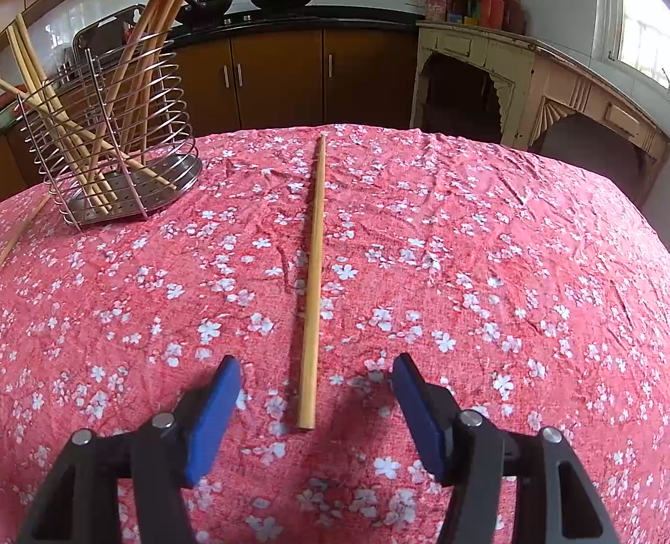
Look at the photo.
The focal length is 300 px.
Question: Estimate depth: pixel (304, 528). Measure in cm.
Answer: 7.5cm.

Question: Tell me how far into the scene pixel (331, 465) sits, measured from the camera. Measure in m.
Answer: 0.092m.

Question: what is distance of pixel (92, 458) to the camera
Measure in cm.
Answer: 4.7cm.

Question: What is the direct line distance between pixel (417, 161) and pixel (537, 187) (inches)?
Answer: 5.4in.

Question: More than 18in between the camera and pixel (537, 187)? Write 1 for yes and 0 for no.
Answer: 0

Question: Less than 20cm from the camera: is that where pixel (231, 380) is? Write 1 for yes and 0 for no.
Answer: 1

